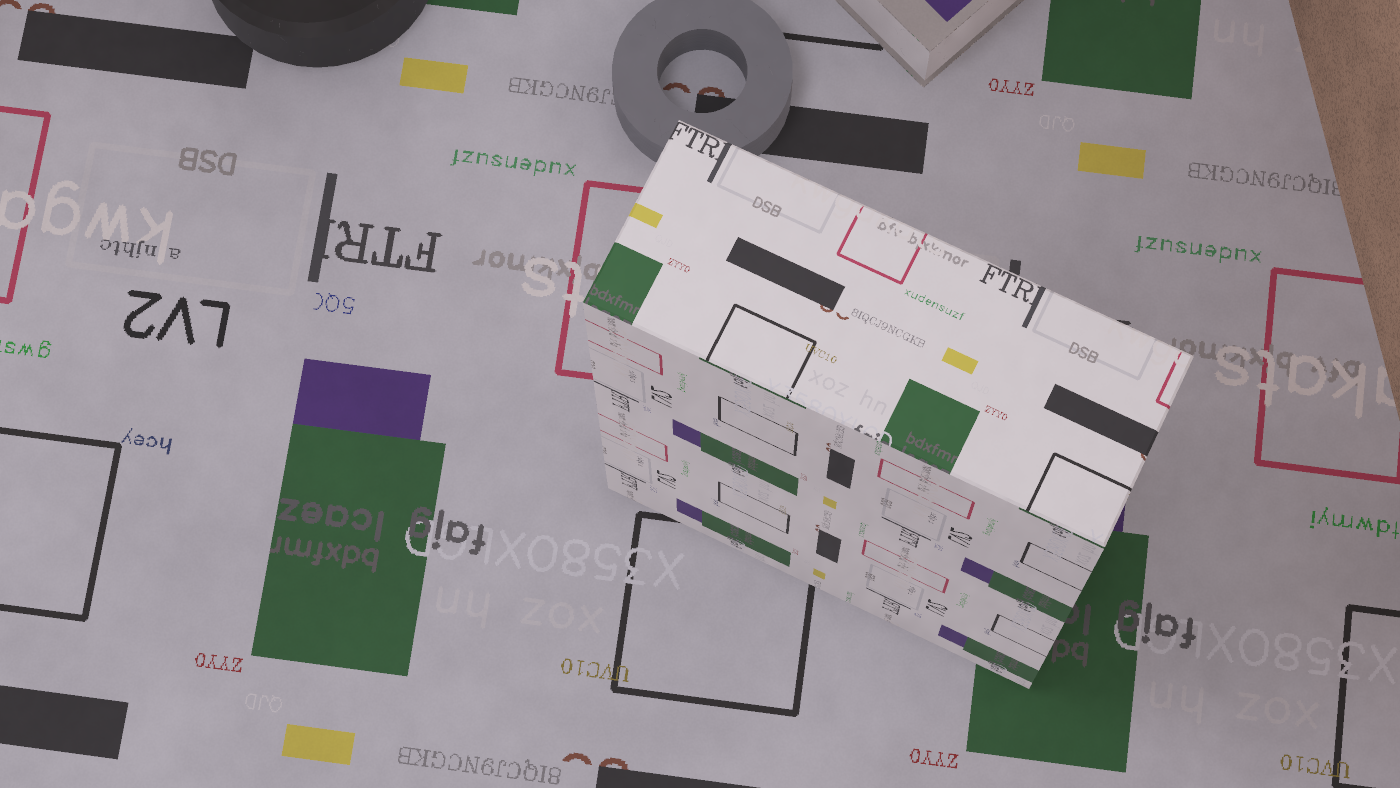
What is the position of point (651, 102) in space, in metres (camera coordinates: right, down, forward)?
(-0.017, -0.102, 1.066)

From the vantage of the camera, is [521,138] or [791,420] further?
[521,138]

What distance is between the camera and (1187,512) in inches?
41.09

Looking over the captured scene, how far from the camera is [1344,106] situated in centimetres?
104.9

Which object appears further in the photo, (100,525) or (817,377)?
(100,525)

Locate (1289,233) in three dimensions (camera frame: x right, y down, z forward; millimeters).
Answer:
(208, -57, 1072)

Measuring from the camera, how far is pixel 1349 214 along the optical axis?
1068mm

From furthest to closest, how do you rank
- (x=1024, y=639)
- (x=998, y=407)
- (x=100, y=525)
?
(x=100, y=525)
(x=1024, y=639)
(x=998, y=407)

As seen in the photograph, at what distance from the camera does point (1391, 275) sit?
1030 mm

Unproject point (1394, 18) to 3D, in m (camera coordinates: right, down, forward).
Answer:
(0.223, -0.120, 0.973)

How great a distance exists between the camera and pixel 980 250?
1.071 meters

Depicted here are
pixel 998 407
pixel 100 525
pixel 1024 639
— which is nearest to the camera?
pixel 998 407

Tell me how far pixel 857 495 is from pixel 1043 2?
273 millimetres

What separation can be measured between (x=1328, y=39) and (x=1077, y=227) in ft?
0.355

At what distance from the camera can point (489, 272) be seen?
1.069 metres

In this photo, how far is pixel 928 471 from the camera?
2.754ft

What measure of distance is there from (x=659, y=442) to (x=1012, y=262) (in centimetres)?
18.0

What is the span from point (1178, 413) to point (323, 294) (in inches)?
11.89

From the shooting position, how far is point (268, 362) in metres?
1.060

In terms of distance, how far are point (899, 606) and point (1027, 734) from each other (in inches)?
2.57

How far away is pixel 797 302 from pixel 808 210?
0.090 feet

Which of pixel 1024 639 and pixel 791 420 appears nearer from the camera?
pixel 791 420

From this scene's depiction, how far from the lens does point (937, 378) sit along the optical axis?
33.03 inches
